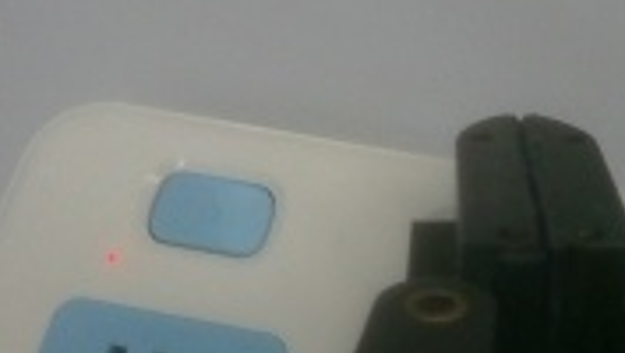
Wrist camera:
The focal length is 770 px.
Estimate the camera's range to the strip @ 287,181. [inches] ~4.7 inches
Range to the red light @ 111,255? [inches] ~4.7 inches
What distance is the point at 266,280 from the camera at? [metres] ~0.114 metres
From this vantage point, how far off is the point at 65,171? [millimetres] ~125 millimetres
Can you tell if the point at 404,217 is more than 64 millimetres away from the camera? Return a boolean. True
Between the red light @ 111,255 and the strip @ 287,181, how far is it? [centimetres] ~2.7 centimetres
